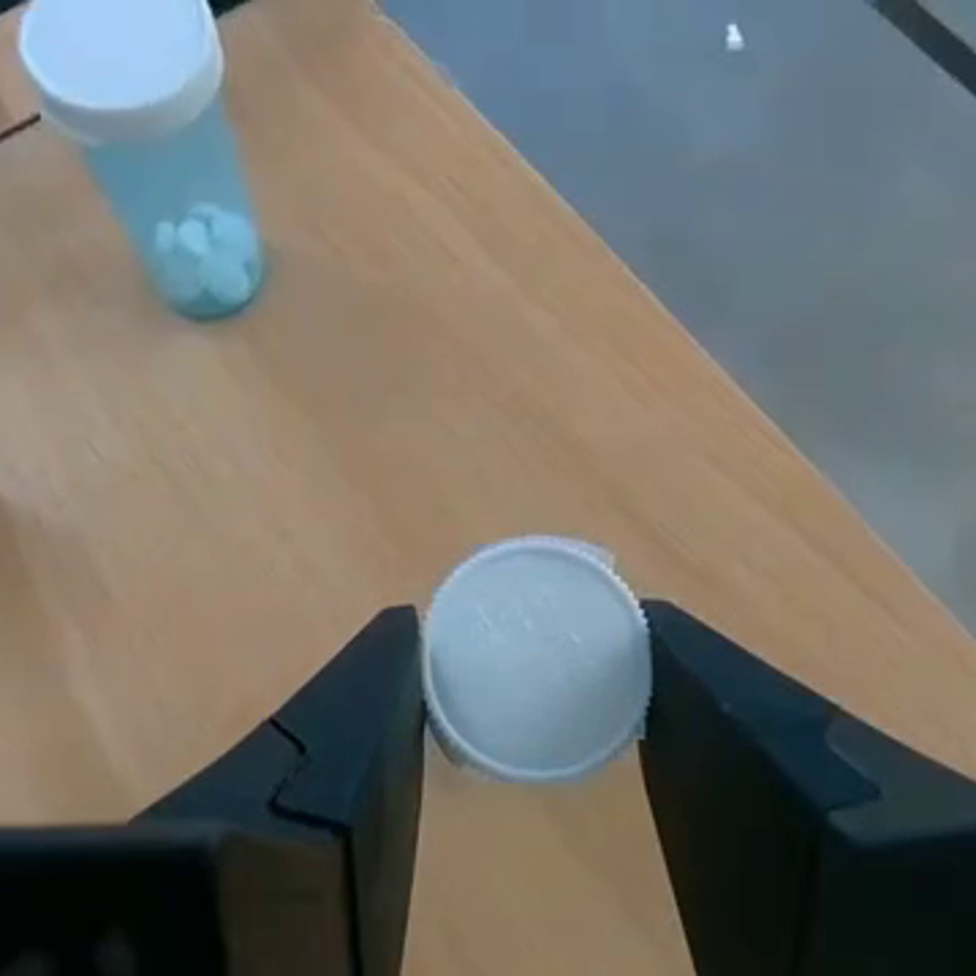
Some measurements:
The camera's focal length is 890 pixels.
### Suppose a robot labels objects in order along a horizontal pass, and the blue medicine bottle at x=150, y=137 gets an earlier label than the white-capped bottle at x=534, y=661. Did it start at the right or left?
Left

### In image coordinates where y increases downward, which object has the smaller y value: the white-capped bottle at x=534, y=661 or the blue medicine bottle at x=150, y=137?
The blue medicine bottle

### To crop the blue medicine bottle at x=150, y=137 out of the photo while keeping the white-capped bottle at x=534, y=661, which edge should you trim from: top or bottom?
Top

### Mirror this picture across its vertical midline: is the blue medicine bottle at x=150, y=137 now right or left of centre?
Right

